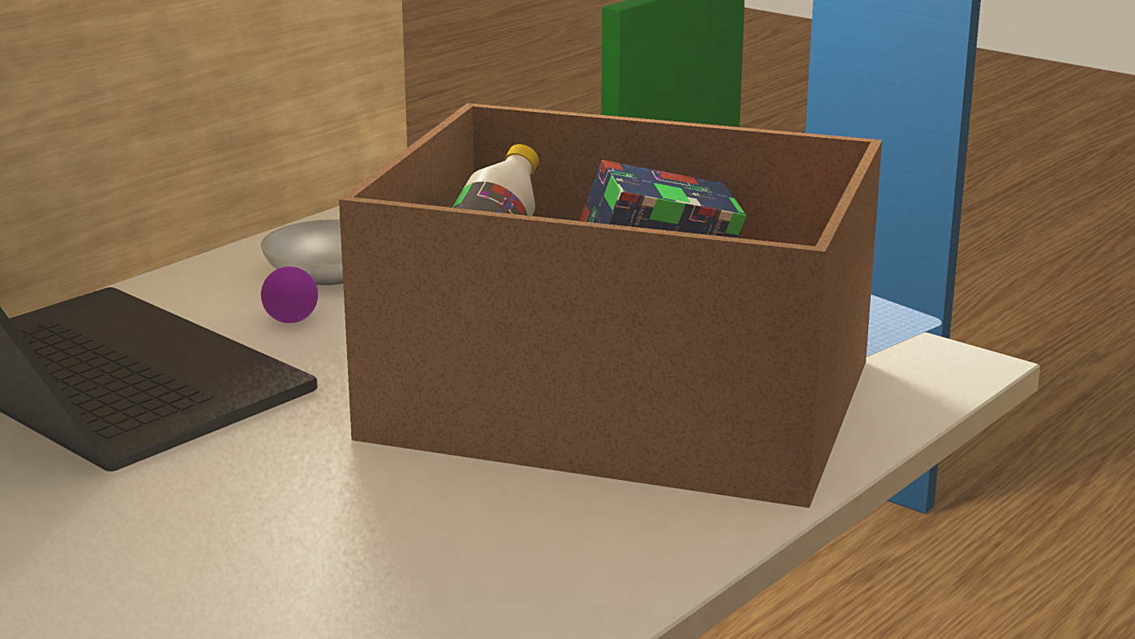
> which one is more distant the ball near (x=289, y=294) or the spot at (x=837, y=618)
the spot at (x=837, y=618)
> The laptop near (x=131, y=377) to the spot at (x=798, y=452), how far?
0.62m
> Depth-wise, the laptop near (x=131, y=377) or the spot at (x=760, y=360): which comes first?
the spot at (x=760, y=360)
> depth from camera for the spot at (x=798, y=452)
1.40m
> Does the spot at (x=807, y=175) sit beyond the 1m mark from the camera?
yes
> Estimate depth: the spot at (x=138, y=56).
1.82m
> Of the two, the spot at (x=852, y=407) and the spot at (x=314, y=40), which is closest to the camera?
the spot at (x=852, y=407)
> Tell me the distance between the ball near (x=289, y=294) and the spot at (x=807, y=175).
0.52m
